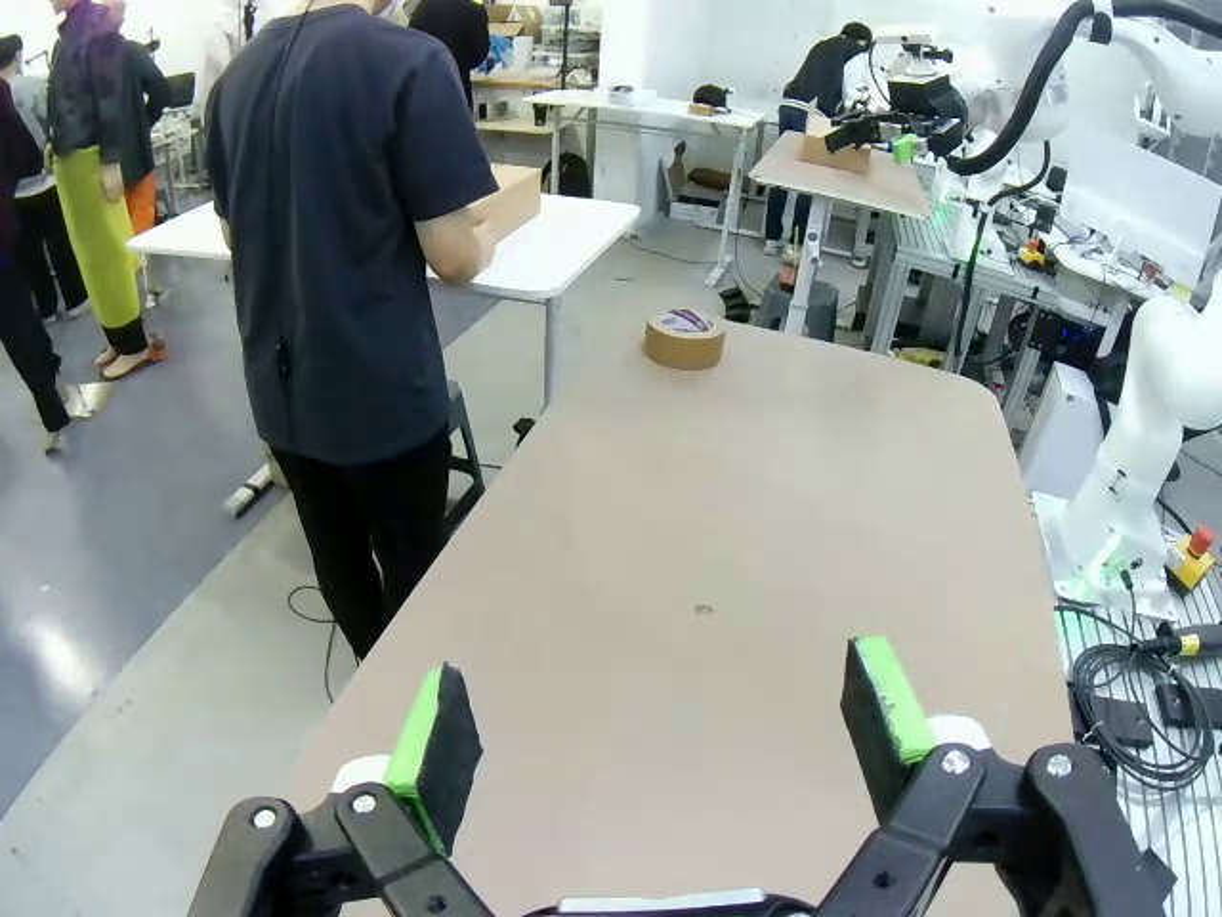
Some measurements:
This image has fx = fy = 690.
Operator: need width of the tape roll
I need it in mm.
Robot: Something like 108 mm.
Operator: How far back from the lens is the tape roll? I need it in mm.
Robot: 892 mm, roughly.
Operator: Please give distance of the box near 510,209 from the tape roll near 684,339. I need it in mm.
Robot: Close to 623 mm.
